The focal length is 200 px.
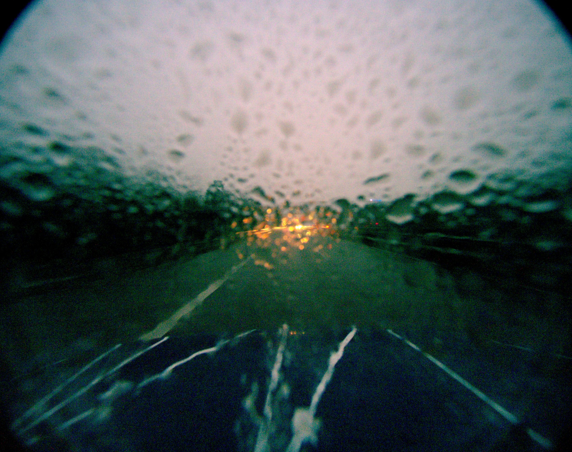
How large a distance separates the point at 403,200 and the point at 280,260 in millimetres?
55034

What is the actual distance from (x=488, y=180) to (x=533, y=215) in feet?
91.0

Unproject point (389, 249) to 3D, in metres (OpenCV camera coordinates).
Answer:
(6.03, 1.23, 11.80)

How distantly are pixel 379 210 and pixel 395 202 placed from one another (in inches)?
173

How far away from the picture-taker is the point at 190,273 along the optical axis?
7.84 meters

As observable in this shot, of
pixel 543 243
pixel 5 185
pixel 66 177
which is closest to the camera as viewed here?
pixel 543 243

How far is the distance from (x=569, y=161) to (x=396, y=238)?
44.4 metres

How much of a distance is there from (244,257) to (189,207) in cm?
3083

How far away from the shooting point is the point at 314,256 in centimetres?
1033

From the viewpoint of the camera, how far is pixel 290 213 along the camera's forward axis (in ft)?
185

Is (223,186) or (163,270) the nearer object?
(163,270)

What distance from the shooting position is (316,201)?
51778mm

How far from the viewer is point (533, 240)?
208 inches

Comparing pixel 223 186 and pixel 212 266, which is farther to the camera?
pixel 223 186

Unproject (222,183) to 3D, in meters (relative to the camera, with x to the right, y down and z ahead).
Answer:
(-24.79, -17.44, 77.66)

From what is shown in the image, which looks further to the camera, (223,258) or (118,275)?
(223,258)

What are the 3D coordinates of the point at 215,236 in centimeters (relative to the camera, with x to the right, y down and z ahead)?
(-1322, 143, 3725)

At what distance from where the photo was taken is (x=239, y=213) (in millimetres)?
52073

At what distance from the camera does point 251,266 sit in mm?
8759

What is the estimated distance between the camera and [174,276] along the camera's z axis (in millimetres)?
7581

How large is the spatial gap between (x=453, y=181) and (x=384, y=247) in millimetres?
49775

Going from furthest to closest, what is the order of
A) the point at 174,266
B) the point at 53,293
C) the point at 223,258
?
the point at 223,258, the point at 174,266, the point at 53,293

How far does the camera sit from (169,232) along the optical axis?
2900cm
